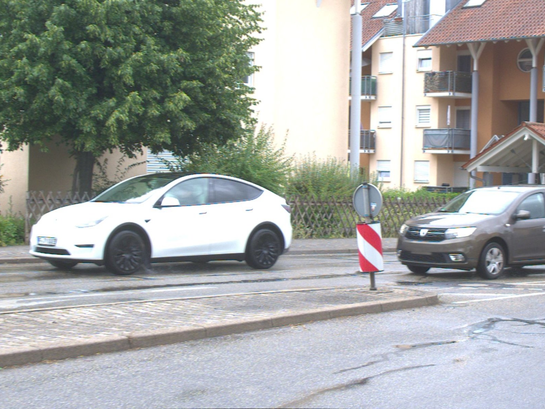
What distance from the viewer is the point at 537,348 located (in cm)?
1092

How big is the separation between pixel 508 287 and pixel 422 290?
150 cm

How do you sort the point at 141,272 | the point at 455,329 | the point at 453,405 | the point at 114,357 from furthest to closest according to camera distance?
1. the point at 141,272
2. the point at 455,329
3. the point at 114,357
4. the point at 453,405

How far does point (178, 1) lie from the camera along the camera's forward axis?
24.3 metres

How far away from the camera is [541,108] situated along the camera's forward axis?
53.7 metres

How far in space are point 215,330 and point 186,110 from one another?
1274cm

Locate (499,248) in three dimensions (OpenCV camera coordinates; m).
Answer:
(3.58, 0.69, 18.48)

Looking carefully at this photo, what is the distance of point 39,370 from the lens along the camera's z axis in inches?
348

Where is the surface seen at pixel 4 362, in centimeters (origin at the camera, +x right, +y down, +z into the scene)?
(-202, 118, 875)

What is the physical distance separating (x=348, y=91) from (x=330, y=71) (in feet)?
3.27

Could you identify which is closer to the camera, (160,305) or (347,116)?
(160,305)

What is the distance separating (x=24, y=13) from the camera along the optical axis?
23048 mm

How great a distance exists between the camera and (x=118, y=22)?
75.3 ft

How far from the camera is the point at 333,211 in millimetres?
28233

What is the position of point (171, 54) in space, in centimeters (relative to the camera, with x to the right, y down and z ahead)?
(-206, -305, 2378)

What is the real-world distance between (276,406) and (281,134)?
2601cm

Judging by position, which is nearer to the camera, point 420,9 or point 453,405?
point 453,405

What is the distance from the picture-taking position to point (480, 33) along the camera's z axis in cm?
5558

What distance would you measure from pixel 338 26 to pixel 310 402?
28939 millimetres

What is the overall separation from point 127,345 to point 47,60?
46.7 ft

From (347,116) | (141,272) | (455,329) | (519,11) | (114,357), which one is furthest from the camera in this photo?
(519,11)

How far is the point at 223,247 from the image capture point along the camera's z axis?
1909 centimetres

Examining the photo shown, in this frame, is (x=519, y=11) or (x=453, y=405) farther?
(x=519, y=11)
